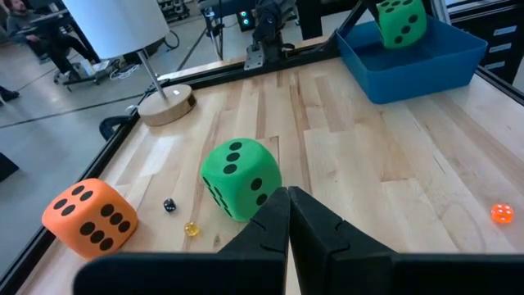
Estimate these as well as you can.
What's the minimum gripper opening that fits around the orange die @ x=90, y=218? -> 10.6 centimeters
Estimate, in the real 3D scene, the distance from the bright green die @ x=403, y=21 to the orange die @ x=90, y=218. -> 62.3 centimeters
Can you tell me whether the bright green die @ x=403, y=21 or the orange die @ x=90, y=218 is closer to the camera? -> the orange die
